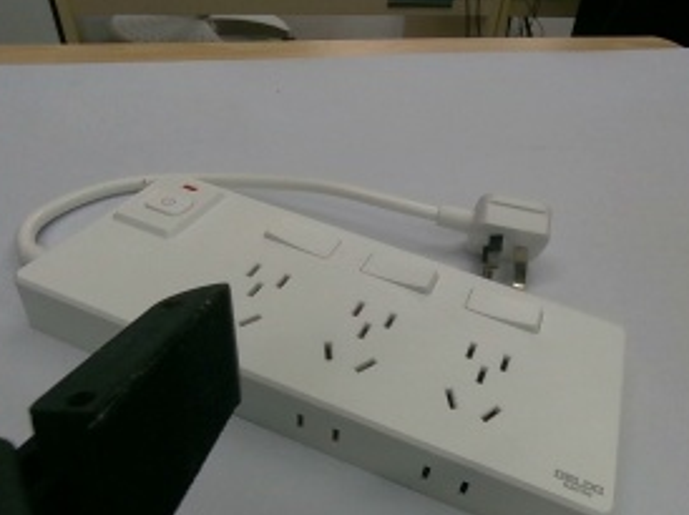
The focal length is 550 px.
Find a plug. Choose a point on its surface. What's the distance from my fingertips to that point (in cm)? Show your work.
Where the fingertips would meet: at (461, 310), depth ≈ 11.4 cm
Plug: at (509, 222), depth ≈ 25.1 cm
Forward = object depth - fingertip depth = 25.1 - 11.4 = 13.7 cm
Right of the fingertips ≈ 3.4 cm
Down from the fingertips ≈ -3.1 cm
Straight-line distance = sqrt(forward^2 + right^2 + down^2) = sqrt(13.7^2 + 3.4^2 + (-3.1)^2) = 14.5 cm
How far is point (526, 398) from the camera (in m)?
0.184
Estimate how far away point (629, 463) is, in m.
0.199
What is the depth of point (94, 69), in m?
0.372
